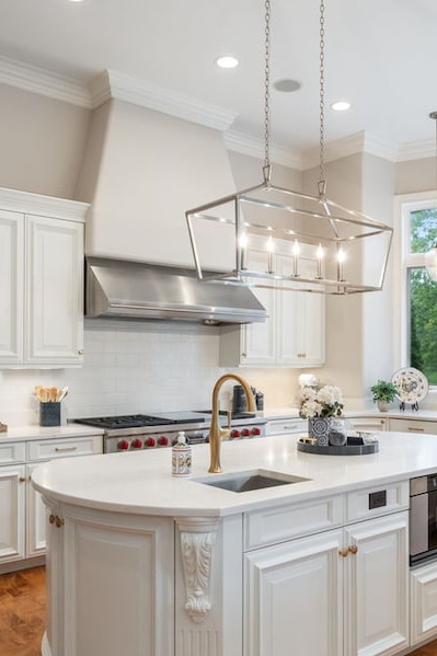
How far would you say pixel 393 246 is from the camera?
6192 mm

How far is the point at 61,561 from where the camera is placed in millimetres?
2328

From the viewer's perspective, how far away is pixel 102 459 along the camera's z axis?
116 inches

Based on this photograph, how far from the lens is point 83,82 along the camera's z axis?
190 inches

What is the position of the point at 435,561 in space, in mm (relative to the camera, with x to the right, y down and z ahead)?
(1011, 1089, 2857)

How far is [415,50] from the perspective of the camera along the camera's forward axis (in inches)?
166

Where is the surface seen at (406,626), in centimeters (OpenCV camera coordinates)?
(83, 132, 270)

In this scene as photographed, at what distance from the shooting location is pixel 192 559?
2.04 metres

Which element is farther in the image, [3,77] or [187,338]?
[187,338]

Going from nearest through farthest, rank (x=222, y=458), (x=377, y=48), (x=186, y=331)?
(x=222, y=458)
(x=377, y=48)
(x=186, y=331)

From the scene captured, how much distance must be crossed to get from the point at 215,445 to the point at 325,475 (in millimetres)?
478

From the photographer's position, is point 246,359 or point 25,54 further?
point 246,359

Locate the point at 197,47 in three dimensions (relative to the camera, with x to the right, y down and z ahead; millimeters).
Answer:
(-133, -1849, 4250)

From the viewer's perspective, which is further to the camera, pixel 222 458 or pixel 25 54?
pixel 25 54

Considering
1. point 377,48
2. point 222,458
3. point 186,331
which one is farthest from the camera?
point 186,331

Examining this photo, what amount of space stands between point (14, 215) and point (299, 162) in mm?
3230

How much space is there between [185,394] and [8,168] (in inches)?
88.7

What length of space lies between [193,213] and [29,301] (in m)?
1.76

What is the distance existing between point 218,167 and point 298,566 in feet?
12.3

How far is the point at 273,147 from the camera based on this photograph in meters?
6.19

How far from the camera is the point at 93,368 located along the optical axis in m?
4.92

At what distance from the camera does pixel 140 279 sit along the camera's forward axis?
4683mm

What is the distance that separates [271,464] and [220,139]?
133 inches
